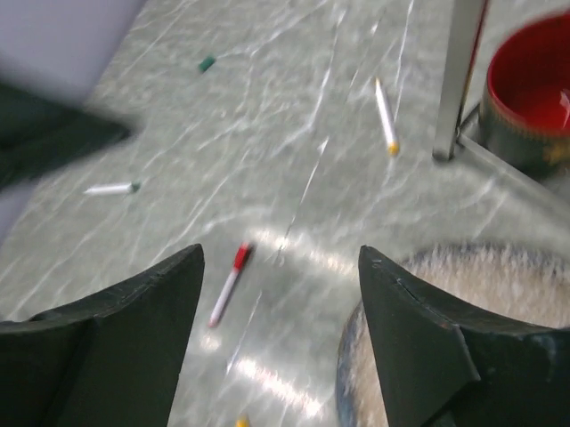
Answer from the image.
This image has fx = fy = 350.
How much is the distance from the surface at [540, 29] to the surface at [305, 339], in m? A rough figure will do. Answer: 0.36 meters
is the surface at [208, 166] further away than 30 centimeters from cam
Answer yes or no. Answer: Yes
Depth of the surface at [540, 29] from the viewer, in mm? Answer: 286 millimeters
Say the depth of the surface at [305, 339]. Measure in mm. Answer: 389 millimeters
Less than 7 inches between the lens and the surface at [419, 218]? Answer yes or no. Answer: No
